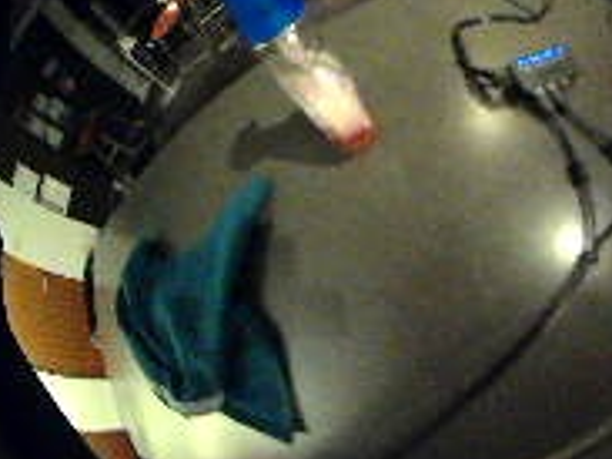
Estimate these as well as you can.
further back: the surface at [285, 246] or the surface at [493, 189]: The surface at [285, 246].
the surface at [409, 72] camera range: 0.290 metres.
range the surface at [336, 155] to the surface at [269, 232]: 0.125 metres.
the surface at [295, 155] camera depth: 0.344 metres.
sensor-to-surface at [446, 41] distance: 0.269 metres.
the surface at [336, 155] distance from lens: 0.316 metres.
